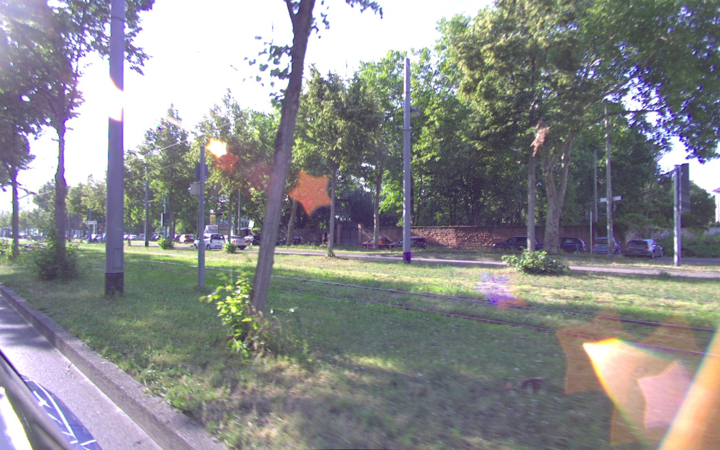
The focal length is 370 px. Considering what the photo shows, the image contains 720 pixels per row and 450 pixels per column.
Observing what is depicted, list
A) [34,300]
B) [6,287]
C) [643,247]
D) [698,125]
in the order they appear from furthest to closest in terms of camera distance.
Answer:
1. [643,247]
2. [698,125]
3. [6,287]
4. [34,300]

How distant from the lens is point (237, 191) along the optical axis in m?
22.9

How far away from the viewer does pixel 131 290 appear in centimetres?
944

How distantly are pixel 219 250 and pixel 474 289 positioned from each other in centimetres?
2633

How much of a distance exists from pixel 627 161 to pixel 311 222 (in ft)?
152

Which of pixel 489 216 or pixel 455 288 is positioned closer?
pixel 455 288

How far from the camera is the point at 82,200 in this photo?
169 ft

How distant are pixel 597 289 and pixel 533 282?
5.89ft

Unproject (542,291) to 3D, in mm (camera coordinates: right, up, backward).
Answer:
(4415, -1548, -8806)

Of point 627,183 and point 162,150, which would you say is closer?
point 162,150

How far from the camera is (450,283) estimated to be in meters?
10.1

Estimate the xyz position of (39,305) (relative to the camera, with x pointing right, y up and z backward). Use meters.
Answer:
(-5.98, -1.50, -7.09)

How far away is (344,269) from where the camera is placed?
15259 mm

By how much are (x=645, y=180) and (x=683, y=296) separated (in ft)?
171

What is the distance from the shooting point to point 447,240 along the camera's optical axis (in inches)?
1584

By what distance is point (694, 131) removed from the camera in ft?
68.2

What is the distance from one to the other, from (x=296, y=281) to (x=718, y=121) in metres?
25.2

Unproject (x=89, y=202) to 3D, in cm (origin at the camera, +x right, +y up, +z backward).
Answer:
(-3170, 243, -4467)

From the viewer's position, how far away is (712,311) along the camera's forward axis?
6.21 metres

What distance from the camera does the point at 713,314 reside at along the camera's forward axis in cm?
600

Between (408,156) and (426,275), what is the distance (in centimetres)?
2262

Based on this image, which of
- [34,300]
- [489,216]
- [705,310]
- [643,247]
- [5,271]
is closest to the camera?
[705,310]
